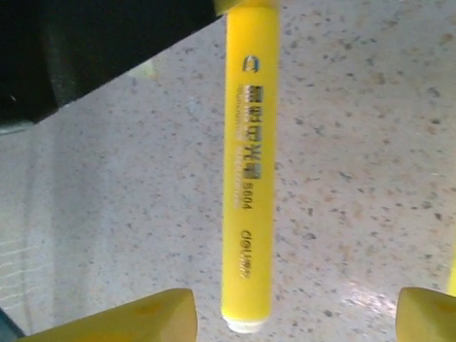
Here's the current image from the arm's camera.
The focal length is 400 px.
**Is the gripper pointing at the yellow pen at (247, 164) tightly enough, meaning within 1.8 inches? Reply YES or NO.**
YES

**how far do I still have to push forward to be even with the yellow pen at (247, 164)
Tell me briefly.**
Still 1.5 inches.

